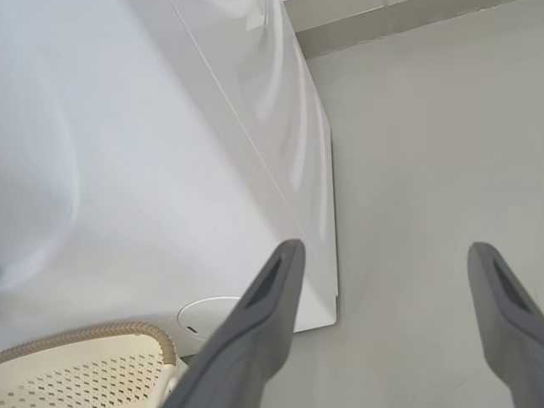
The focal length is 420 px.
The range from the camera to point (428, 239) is 49.6 centimetres.
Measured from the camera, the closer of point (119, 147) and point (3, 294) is point (119, 147).
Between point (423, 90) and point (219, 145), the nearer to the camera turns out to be point (219, 145).
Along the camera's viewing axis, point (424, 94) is 69.4 centimetres out.
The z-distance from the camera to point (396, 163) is 61.0 centimetres.
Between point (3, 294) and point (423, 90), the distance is 64.2 centimetres.
